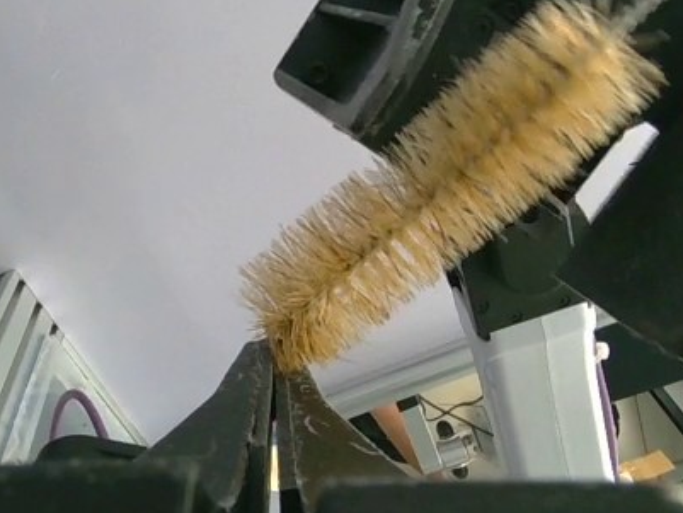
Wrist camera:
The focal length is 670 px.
Hey, which is nearer the camera, the point at 552,157 or the point at 114,345? Reply in plain English.
Answer: Looking at the point at 552,157 and the point at 114,345, the camera sits closer to the point at 552,157.
Find the distance between the point at 114,345 and the point at 220,241. (in centimeters) Reply in plain English.
Answer: The estimated distance from the point at 220,241 to the point at 114,345 is 17.2 cm.
I'd like to know the distance between the point at 241,397 and the point at 305,58. (in centimeters) Reply in plain English.
Answer: A straight line from the point at 241,397 to the point at 305,58 would be 10.7 cm long.
Tell me which of the point at 154,210 and the point at 305,58 is more distant from the lens. Reply in plain English.
Answer: Of the point at 154,210 and the point at 305,58, the more remote from the camera is the point at 154,210.
What's the distance to the point at 195,96 from the camera position? (in centimeters) Reply in plain English.
Answer: Relative to the camera, the point at 195,96 sits at a depth of 57.5 cm.
Depth estimate for the point at 241,397, please. (in centimeters) Reply in plain English.
Answer: The point at 241,397 sits 10.7 cm from the camera.
how far between the point at 552,157 and the point at 154,210
(in centimeters) Reply in plain English.
Answer: As the crow flies, the point at 552,157 to the point at 154,210 is 55.7 cm.
